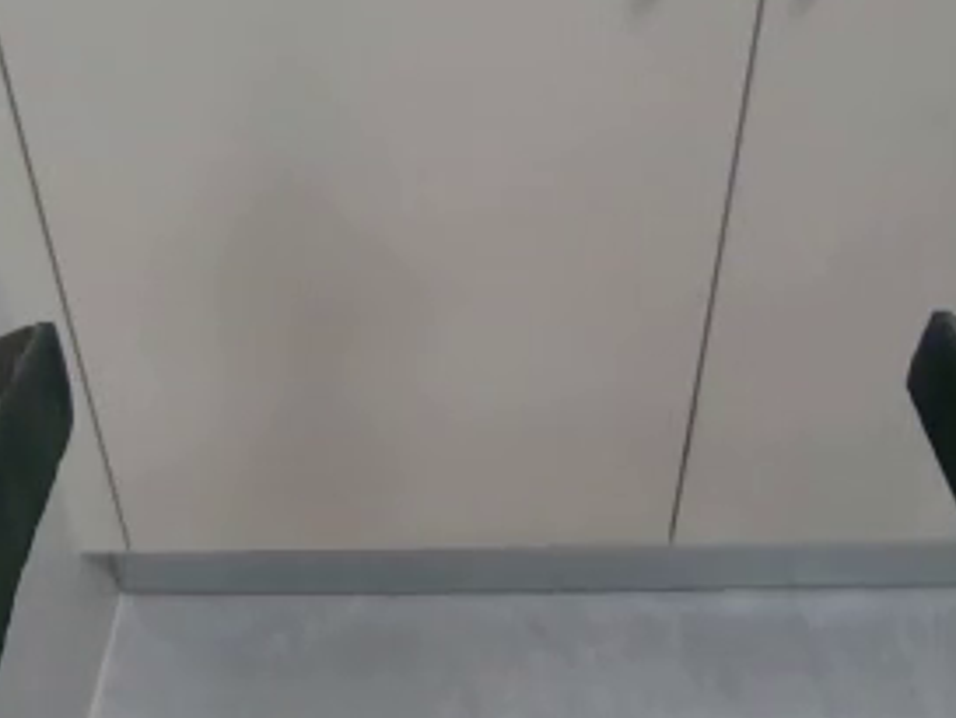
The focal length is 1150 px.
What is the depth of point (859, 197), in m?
0.669
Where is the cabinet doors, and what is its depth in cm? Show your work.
Location: (418, 117)
Opposite edges: (33, 157), (730, 157)
Apparent size = 730 - 33 = 697 px
Real size ≈ 39.6 cm
Depth = focal length × real size / apparent size = 1150 × 39.6 / 697 = 65.3 cm
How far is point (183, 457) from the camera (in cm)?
79.3
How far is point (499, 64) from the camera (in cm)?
61.8
